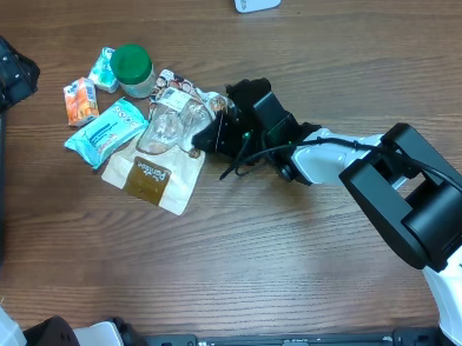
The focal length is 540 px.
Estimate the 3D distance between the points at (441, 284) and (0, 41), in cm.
52.8
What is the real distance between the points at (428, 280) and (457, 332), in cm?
9.4
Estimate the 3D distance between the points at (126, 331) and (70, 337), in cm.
23.7
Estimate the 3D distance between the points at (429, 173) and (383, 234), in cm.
8.2
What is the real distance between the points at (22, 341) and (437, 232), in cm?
37.5
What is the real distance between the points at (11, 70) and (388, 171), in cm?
40.3
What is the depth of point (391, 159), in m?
0.57
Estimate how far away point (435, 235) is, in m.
0.52
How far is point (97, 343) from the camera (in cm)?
61.6
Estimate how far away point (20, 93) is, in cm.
54.7
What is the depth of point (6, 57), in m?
0.54
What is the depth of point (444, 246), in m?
0.54
